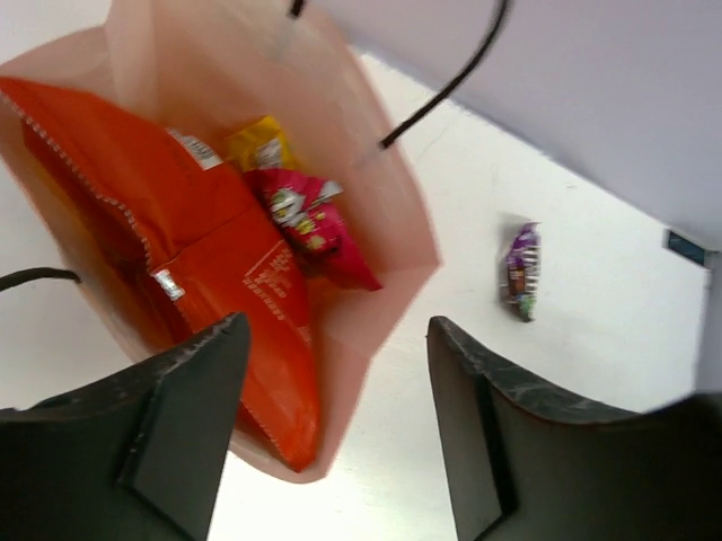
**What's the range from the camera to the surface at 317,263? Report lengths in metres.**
0.282m

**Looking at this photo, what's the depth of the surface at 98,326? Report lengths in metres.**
0.394m

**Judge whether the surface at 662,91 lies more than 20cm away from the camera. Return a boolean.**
true

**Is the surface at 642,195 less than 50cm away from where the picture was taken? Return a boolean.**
false

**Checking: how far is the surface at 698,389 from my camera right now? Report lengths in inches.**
27.4in

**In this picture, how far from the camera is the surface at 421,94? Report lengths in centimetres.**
53.7cm

